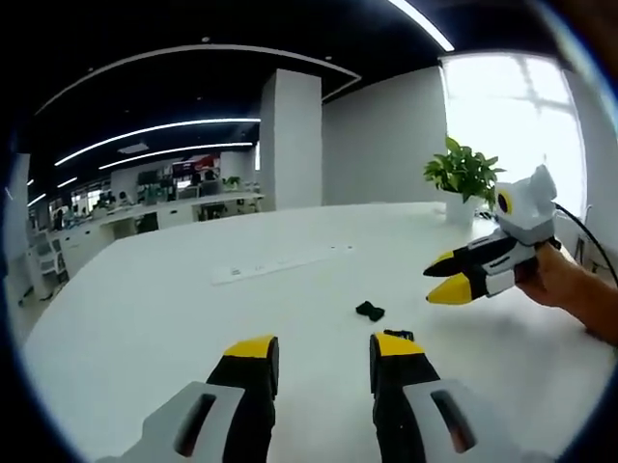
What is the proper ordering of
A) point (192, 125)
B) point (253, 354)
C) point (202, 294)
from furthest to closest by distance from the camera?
point (192, 125)
point (202, 294)
point (253, 354)

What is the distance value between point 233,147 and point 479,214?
16.667 ft

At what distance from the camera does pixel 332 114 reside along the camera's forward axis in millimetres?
3221

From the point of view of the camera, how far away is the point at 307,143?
2.535 metres

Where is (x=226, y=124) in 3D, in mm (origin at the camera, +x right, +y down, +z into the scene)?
(-2123, -2722, 3856)

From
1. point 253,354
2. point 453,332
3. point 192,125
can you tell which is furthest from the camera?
point 192,125

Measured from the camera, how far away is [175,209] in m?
1.599

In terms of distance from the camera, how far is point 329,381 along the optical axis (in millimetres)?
125

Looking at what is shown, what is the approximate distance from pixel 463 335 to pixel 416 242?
1.013 ft

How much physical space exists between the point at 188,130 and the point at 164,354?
17.302 ft

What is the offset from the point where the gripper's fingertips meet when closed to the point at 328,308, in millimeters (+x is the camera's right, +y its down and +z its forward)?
(15, 23, 92)

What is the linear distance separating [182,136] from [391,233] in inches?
209.52

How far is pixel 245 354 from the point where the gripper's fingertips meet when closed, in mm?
55

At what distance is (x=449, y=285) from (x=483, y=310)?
0.298 feet

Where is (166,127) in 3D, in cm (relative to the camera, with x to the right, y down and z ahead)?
(-340.1, -256.7, 311.4)

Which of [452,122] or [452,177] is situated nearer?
[452,177]

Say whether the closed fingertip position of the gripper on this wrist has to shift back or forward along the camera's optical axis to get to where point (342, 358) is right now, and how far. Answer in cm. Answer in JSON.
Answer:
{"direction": "forward", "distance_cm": 2.3}

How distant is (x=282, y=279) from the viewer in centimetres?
28.2

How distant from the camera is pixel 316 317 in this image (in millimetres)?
201

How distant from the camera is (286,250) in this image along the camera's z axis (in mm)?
394

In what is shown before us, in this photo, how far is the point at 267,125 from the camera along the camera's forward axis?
7.856 ft

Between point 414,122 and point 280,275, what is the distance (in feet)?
8.839

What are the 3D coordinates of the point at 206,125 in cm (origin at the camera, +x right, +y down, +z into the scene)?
(-254.0, -264.2, 360.3)

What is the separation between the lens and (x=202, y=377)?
0.113 metres

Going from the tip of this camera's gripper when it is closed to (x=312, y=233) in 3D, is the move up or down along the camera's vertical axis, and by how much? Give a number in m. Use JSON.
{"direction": "up", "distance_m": 0.069}

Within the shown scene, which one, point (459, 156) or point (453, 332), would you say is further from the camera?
point (459, 156)

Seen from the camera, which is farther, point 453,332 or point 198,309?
point 198,309
